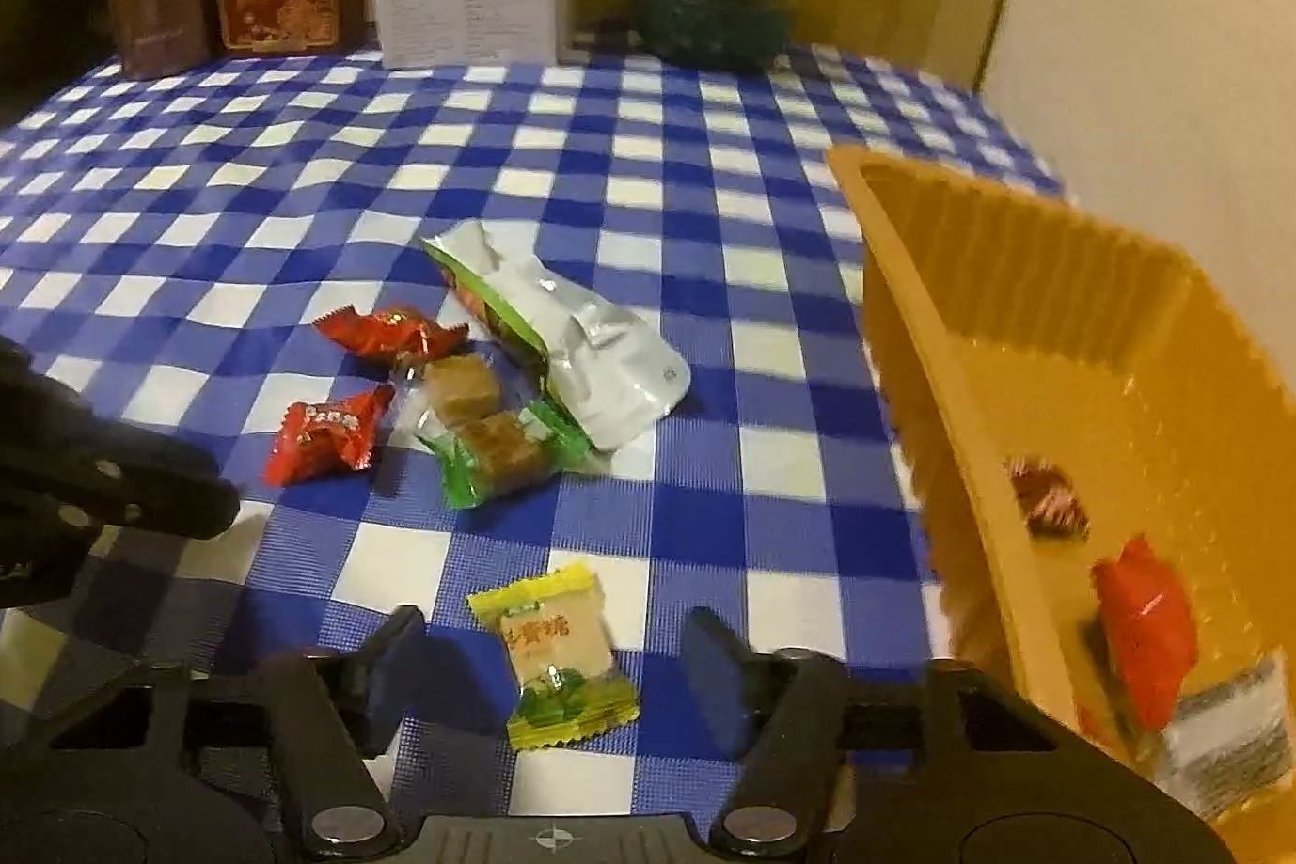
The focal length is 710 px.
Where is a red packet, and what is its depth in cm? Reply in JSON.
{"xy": [322, 436], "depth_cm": 19.6}
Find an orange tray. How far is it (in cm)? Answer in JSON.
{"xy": [1022, 326], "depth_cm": 25.2}
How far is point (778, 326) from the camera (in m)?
0.26
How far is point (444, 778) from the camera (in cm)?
14.7
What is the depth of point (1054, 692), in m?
0.10
